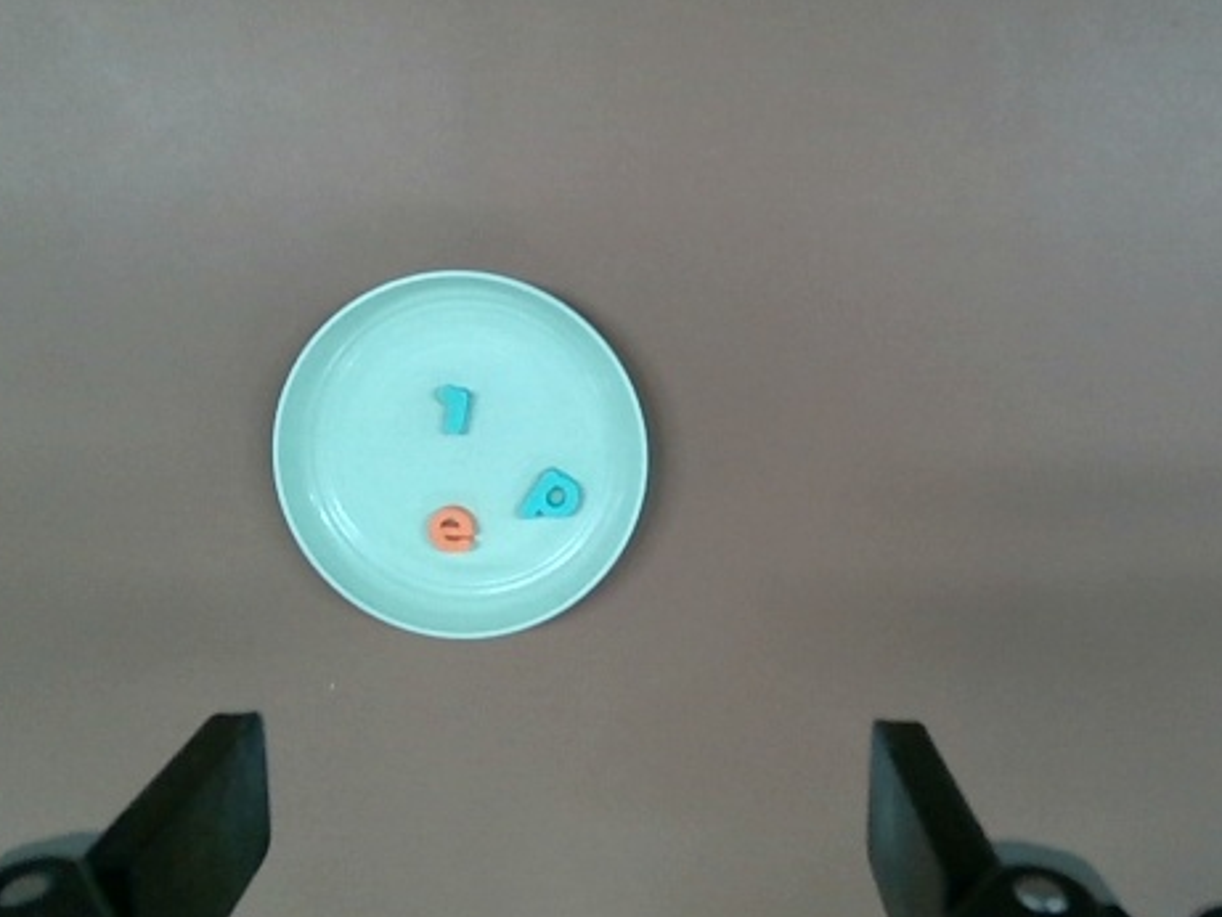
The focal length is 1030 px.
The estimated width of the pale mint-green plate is 19.7 cm.
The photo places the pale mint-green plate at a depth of 56.1 cm.
